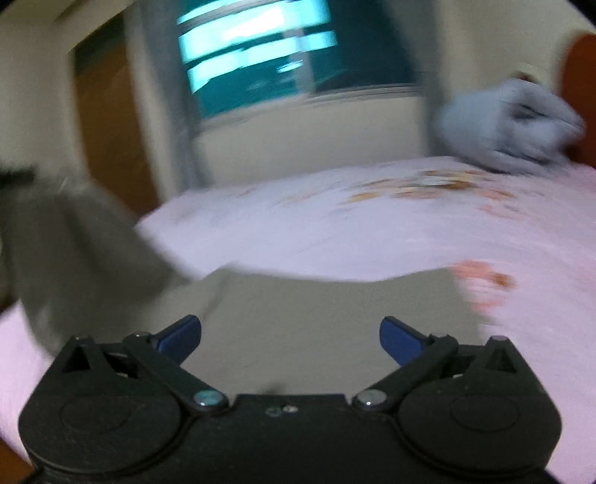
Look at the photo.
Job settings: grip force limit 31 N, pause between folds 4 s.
Q1. Which has more distance from the camera: the spot at (238,341) or the brown door at (108,142)?
A1. The brown door at (108,142)

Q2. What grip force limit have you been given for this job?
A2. 31 N

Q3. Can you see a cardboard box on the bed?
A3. No, there is no cardboard box on the bed.

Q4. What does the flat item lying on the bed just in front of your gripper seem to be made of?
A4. Cloth or fabric

Q5. In terms of distance from the camera, by what margin does the bed at (373,231) exceed the spot at (328,317)? In centimeters, please.
A5. About 20cm

Q6. What's the depth of the rolled light-blue blanket at (510,127) in this frame? In centimeters, please.
A6. About 63cm

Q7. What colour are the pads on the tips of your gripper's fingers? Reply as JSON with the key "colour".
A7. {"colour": "blue"}

